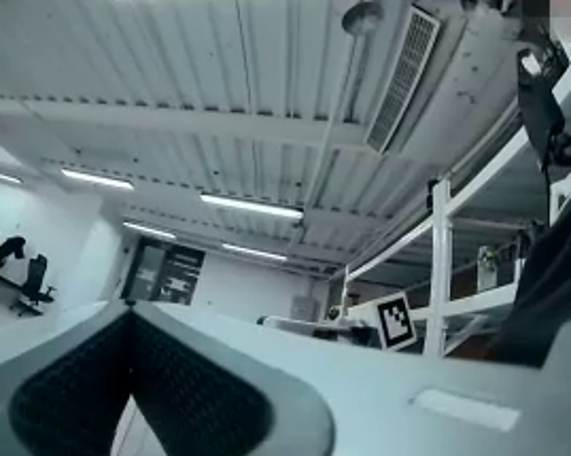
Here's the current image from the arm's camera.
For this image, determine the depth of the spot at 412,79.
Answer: ~1.86 m.
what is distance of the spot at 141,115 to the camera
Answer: ~2.75 m.
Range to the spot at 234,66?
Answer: ~2.20 m.
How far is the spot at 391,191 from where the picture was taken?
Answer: ~3.97 m.
